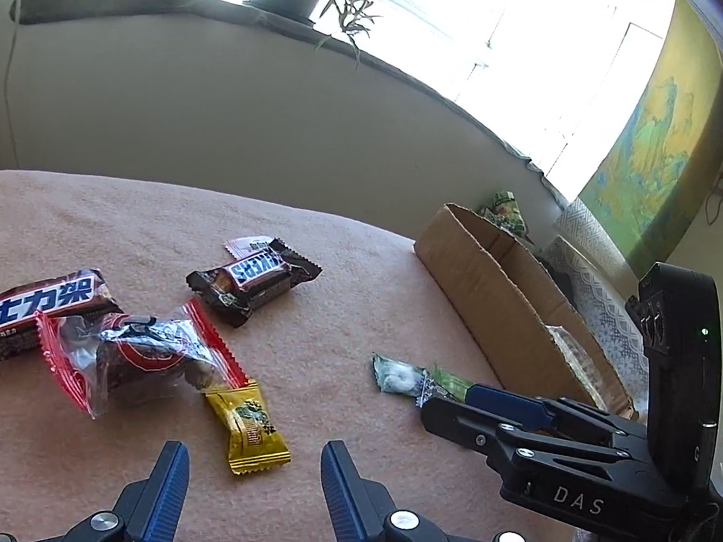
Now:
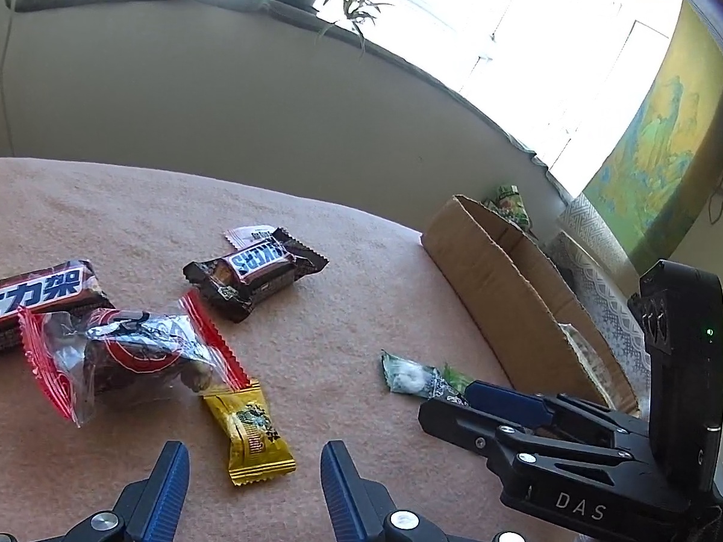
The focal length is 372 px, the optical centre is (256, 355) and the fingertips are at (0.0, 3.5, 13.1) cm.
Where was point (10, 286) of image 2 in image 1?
[26, 292]
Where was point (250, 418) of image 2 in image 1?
[248, 413]
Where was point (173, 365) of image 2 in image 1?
[178, 365]
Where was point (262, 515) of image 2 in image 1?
[259, 502]
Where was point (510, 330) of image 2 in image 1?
[500, 333]
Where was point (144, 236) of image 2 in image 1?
[149, 247]
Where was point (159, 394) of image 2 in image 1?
[164, 392]
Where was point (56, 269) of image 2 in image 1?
[69, 277]
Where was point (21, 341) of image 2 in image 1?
[39, 342]
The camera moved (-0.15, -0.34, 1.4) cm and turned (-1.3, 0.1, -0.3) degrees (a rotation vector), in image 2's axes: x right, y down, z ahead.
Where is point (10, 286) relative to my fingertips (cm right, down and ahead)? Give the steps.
Same point in image 1: (26, 292)
Lens distortion: too large to triangulate
Estimated depth ≈ 12.7 cm
Right of the camera ≈ -10.2 cm
Down from the camera ≈ -2.9 cm
Offset = (right, down, depth) - fingertips = (-10.2, -2.9, 12.7) - (0.0, 3.5, 13.1) = (-10.2, -6.4, -0.4) cm
Is that point where the fingertips would close? no
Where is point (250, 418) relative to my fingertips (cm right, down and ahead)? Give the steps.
Same point in image 1: (248, 413)
Lens distortion: small
Corrected for the turn = (248, 413) rotated by (1.3, -0.1, 0.3) degrees = (247, 404)
Shift in y = 404 - 418 = -14 px
Pixels from centre = 404 - 355 = 49 px
Depth = (focal length × move down - pixels from centre × move ahead) / shift = (372 × (-0.34) - 49 × 1.4) / (-14) = (-126.48 - 68.6) / (-14) = -195.08 / (-14) = 13.9 cm
Right of the camera = (x - centre x) × depth / focal length = (250 - 256) × 13.9 / 372 = -0.2 cm
Down from the camera = (y - centre y) × depth / focal length = (418 - 355) × 13.9 / 372 = 2.4 cm
Offset = (right, down, depth) - fingertips = (-0.2, 2.4, 13.9) - (0.0, 3.5, 13.1) = (-0.2, -1.1, 0.8) cm
Is that point where the fingertips would close? maybe
